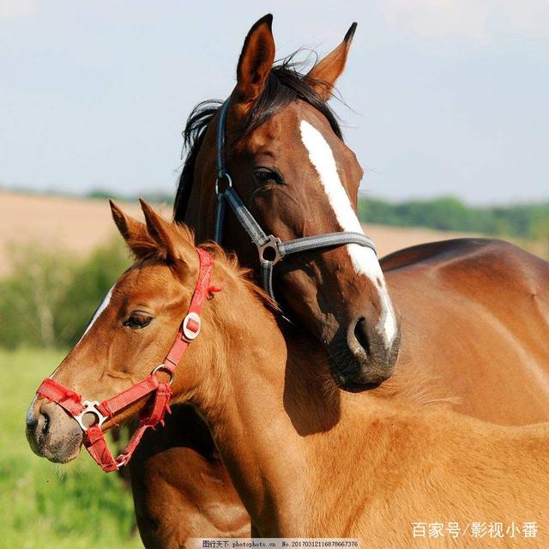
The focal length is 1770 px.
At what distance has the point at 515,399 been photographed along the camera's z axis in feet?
29.2

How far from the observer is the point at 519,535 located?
5.83m

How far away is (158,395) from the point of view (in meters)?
6.20

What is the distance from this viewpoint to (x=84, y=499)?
15.2 metres

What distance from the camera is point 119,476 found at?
47.3ft

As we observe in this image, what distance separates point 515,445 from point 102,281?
47.4 m

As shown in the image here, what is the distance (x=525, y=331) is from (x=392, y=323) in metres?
4.08

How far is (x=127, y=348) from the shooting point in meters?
6.19

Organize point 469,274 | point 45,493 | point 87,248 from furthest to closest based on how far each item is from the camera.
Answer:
point 87,248 → point 45,493 → point 469,274

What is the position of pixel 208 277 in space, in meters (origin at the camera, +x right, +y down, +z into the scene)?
(-0.24, 0.01, 6.40)

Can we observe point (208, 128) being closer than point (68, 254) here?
Yes

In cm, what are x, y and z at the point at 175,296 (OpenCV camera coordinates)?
(-35, 8, 628)

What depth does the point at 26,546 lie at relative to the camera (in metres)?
12.2

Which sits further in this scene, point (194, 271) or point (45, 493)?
point (45, 493)

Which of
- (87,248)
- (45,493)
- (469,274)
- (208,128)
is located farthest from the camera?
(87,248)

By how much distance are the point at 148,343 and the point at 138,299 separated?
0.16 meters

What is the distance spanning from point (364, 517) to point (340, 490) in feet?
0.74

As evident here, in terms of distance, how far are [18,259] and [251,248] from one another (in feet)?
157

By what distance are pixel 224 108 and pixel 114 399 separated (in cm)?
183

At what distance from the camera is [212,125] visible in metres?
7.68

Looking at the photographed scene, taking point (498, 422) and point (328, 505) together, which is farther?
point (498, 422)

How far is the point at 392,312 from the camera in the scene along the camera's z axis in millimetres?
6125

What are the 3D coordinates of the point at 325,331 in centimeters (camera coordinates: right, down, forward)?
(18, 20, 625)
